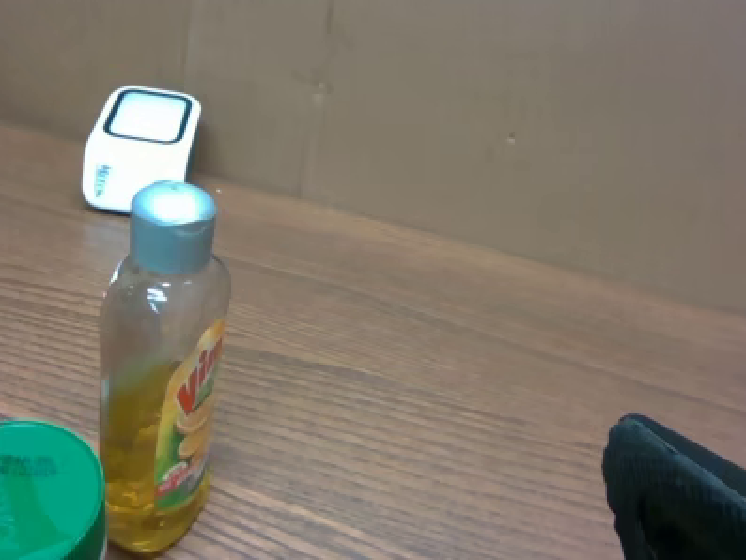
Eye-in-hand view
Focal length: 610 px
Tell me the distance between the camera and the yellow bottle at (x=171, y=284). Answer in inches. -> Roughly 8.8 inches
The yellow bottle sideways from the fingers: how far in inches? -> Left: 2.1 inches
